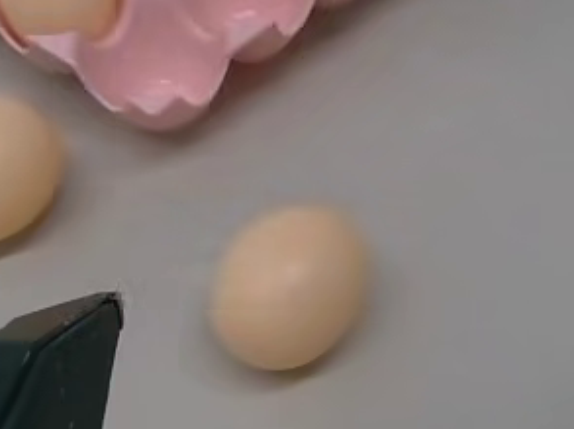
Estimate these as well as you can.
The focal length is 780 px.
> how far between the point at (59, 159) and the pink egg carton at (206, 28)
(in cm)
7.2 cm
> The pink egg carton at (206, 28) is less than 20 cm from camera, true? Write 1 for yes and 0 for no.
0
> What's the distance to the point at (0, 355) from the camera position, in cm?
7.5 cm
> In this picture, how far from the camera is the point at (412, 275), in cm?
22.0 cm
